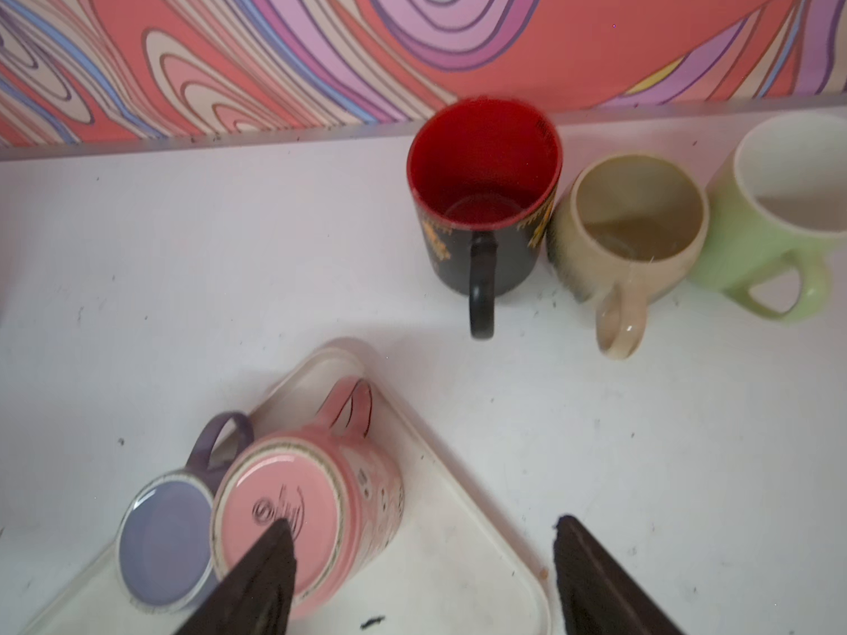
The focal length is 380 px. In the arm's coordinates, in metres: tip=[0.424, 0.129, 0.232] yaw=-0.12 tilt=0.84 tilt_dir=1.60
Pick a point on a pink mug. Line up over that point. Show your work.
Pink mug: at (310, 476)
Spot straight below the gripper: (460, 495)
Error right in the image ≈ -0.072 m
Error up in the image ≈ 0.013 m
Image right, in the arm's axes = (cos(yaw), sin(yaw)) = (cos(-0.12), sin(-0.12)) = (0.993, -0.120)
Image up, in the arm's axes = (-sin(yaw), cos(yaw)) = (0.120, 0.993)
Move = error right × image right + error up × image up = -0.072 × (0.993, -0.120) + 0.013 × (0.120, 0.993) = (-0.070, 0.022) m
Goal = tip + move = (0.424, 0.129) + (-0.070, 0.022) = (0.354, 0.151) m
Length of the move = √((-0.070)² + 0.022²) = 0.073 m
Lined up before moving (within 0.02 m)? 0.073 ≥ 0.02, so no
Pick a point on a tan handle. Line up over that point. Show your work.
Tan handle: at (624, 306)
Spot straight below the gripper: (460, 495)
Error right in the image ≈ 0.116 m
Error up in the image ≈ 0.109 m
Image right, in the arm's axes = (cos(yaw), sin(yaw)) = (cos(-0.12), sin(-0.12)) = (0.993, -0.120)
Image up, in the arm's axes = (-sin(yaw), cos(yaw)) = (0.120, 0.993)
Move = error right × image right + error up × image up = 0.116 × (0.993, -0.120) + 0.109 × (0.120, 0.993) = (0.128, 0.094) m
Goal = tip + move = (0.424, 0.129) + (0.128, 0.094) = (0.552, 0.223) m
Length of the move = √(0.128² + 0.094²) = 0.159 m
Lined up before moving (within 0.02 m)? 0.159 ≥ 0.02, so no
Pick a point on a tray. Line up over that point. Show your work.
Tray: at (459, 600)
Spot straight below the gripper: (460, 495)
Error right in the image ≈ -0.003 m
Error up in the image ≈ -0.065 m
Image right, in the arm's axes = (cos(yaw), sin(yaw)) = (cos(-0.12), sin(-0.12)) = (0.993, -0.120)
Image up, in the arm's axes = (-sin(yaw), cos(yaw)) = (0.120, 0.993)
Move = error right × image right + error up × image up = -0.003 × (0.993, -0.120) + (-0.065) × (0.120, 0.993) = (-0.011, -0.064) m
Goal = tip + move = (0.424, 0.129) + (-0.011, -0.064) = (0.413, 0.065) m
Length of the move = √((-0.011)² + (-0.064)²) = 0.065 m
Lined up before moving (within 0.02 m)? 0.065 ≥ 0.02, so no
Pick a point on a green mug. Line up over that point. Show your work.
Green mug: at (804, 185)
Spot straight below the gripper: (460, 495)
Error right in the image ≈ 0.236 m
Error up in the image ≈ 0.176 m
Image right, in the arm's axes = (cos(yaw), sin(yaw)) = (cos(-0.12), sin(-0.12)) = (0.993, -0.120)
Image up, in the arm's axes = (-sin(yaw), cos(yaw)) = (0.120, 0.993)
Move = error right × image right + error up × image up = 0.236 × (0.993, -0.120) + 0.176 × (0.120, 0.993) = (0.255, 0.146) m
Goal = tip + move = (0.424, 0.129) + (0.255, 0.146) = (0.679, 0.275) m
Length of the move = √(0.255² + 0.146²) = 0.294 m
Lined up before moving (within 0.02 m)? 0.294 ≥ 0.02, so no
